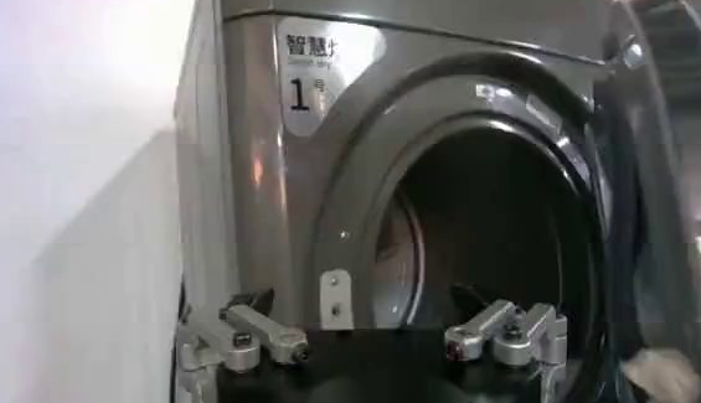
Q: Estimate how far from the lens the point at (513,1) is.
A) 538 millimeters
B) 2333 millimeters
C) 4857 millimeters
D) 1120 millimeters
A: A
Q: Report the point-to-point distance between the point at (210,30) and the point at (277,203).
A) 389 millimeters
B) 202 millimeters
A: B
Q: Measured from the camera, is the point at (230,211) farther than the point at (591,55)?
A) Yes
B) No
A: B
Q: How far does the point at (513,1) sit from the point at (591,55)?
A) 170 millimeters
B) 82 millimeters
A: A
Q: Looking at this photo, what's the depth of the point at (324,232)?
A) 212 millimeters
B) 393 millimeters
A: B
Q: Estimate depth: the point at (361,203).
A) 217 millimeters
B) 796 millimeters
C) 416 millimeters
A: C
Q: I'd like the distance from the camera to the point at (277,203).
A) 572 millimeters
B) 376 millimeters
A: B
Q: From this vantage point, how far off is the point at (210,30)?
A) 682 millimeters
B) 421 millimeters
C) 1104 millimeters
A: B
